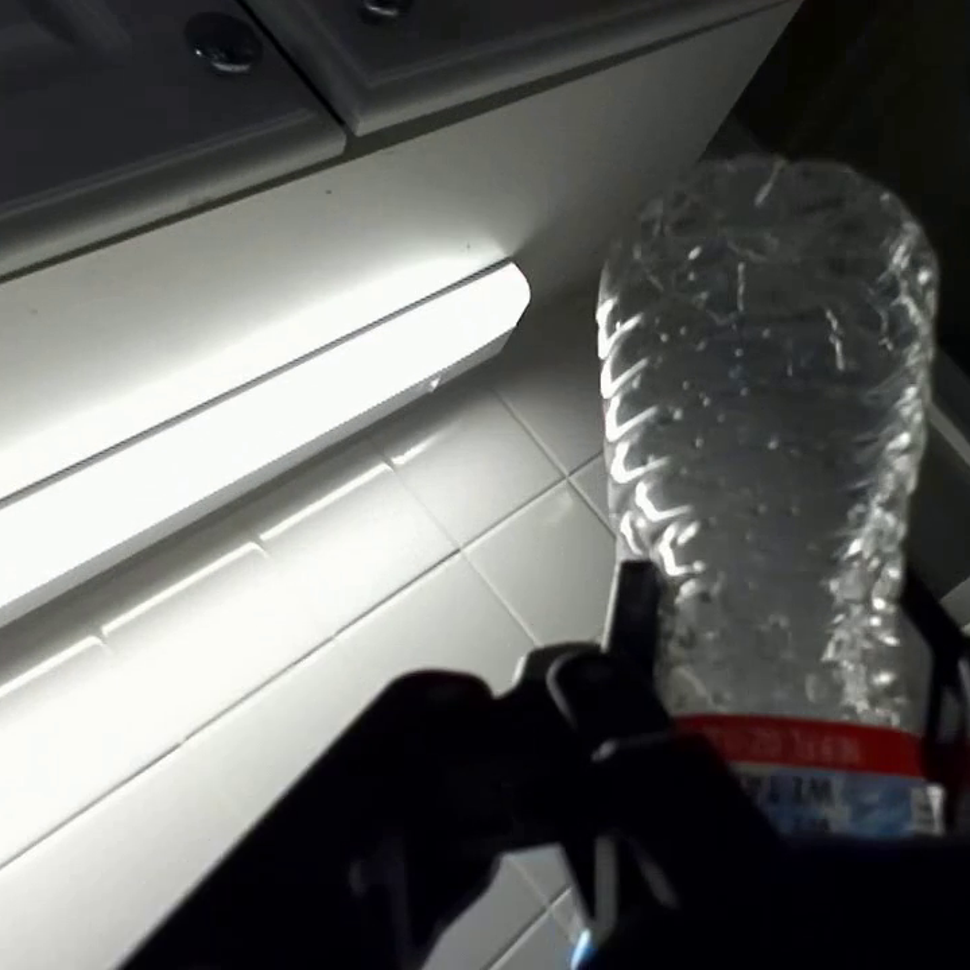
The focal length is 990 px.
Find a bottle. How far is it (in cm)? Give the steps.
Position in the image: (765, 406)
Endpoints: (608, 499), (913, 493)
Apparent size = sqrt((913 - 608)**2 + (499 - 493)**2) = 305 px
Physical size ~ 4.6 cm
Depth = focal length * physical size / apparent size = 990 * 4.6 / 305 = 14.9 cm
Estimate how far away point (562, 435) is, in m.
0.870
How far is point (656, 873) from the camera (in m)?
0.085
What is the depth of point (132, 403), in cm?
54.9
